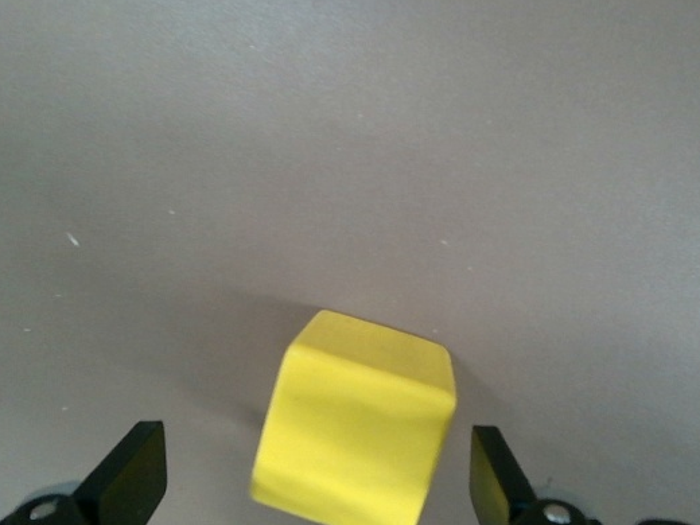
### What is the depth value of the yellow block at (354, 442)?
0.143 meters

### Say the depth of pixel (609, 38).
0.164 meters

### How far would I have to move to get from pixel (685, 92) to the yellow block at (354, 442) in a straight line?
0.150 meters

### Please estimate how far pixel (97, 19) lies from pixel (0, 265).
0.102 meters

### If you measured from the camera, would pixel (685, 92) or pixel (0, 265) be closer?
pixel (685, 92)

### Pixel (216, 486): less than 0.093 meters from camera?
no

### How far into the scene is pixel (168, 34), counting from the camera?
0.183 meters

